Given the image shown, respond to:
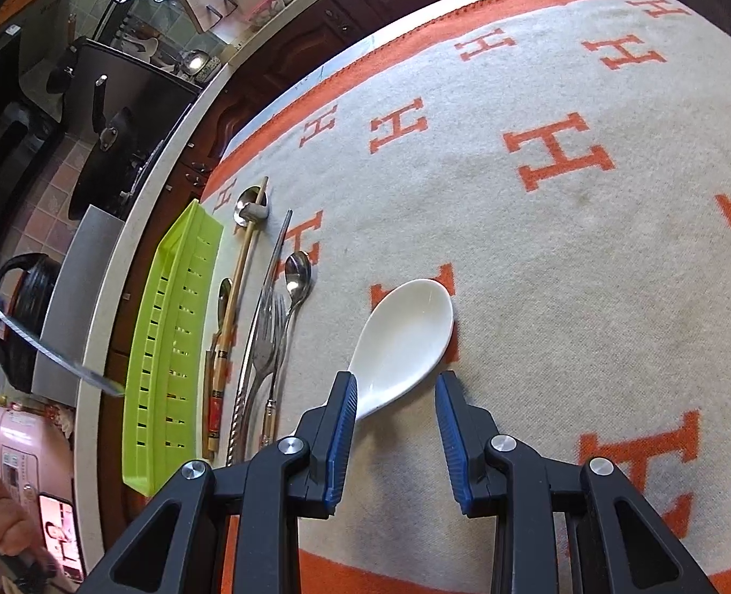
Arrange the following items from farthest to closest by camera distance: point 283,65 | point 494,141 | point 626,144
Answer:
point 283,65 > point 494,141 > point 626,144

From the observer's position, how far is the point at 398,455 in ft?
0.42

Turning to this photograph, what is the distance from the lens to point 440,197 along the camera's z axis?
0.538 ft

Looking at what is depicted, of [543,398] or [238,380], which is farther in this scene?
[238,380]

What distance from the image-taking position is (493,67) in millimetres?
179

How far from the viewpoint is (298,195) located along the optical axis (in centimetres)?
25.9

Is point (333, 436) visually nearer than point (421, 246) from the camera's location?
Yes

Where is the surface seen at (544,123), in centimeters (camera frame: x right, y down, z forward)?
(9.3, -9.4, 13.8)

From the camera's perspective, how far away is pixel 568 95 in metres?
0.13

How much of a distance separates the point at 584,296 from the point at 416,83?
0.710 feet

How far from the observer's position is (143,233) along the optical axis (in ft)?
1.64

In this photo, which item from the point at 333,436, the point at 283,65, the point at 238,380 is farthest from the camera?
the point at 283,65

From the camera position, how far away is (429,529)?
105 mm

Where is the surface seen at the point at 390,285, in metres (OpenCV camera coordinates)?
(0.012, -0.006, 0.164)

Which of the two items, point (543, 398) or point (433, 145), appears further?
point (433, 145)

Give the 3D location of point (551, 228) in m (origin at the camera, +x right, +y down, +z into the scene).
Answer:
(0.077, -0.030, 0.120)

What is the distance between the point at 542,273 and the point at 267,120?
1.545ft

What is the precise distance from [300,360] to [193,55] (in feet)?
3.90

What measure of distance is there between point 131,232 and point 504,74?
58.7 centimetres

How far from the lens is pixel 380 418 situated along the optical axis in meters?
0.14

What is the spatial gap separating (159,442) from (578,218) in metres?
0.31

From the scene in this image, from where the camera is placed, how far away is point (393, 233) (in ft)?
0.58

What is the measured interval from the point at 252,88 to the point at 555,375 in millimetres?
1054
